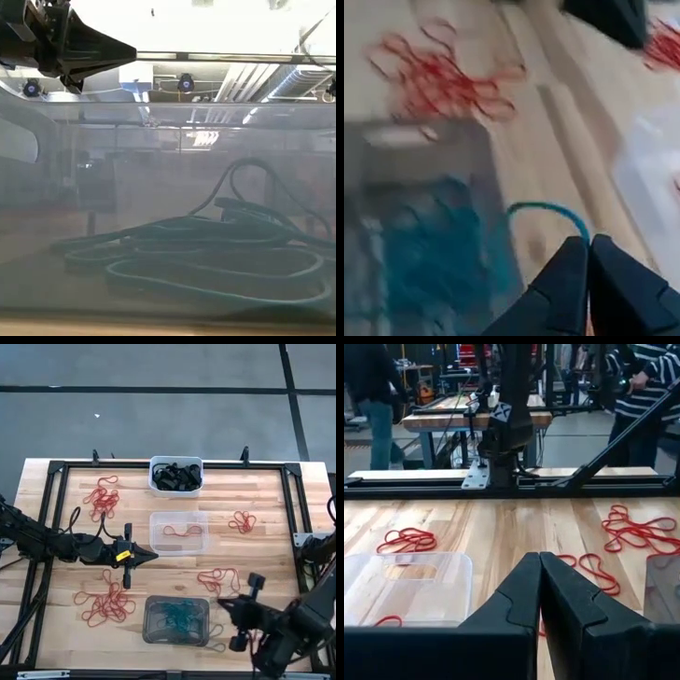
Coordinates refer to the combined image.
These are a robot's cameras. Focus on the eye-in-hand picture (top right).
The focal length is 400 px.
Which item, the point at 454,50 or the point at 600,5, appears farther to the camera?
the point at 454,50

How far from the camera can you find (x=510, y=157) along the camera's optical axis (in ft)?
1.425

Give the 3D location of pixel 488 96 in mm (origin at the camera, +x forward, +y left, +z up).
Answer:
(482, 27, 84)

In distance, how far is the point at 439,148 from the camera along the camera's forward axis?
0.366 metres

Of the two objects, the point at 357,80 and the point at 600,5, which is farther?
the point at 357,80

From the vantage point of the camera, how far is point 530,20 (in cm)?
59.2

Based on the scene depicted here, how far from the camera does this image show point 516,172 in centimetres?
42.3

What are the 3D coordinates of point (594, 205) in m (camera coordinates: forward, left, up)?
(0.416, -0.089, -0.040)

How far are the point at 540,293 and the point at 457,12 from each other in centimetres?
55.7

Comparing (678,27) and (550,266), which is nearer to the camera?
(550,266)

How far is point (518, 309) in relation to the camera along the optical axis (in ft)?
0.208

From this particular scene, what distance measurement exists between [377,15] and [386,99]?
149mm

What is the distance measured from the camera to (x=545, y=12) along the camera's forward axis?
2.003 feet

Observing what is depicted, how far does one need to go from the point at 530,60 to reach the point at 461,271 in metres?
0.309

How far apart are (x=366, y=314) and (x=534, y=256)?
0.148 meters

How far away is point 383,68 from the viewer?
477 mm

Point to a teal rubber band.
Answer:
(560,210)

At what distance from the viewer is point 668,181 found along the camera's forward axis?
0.453m
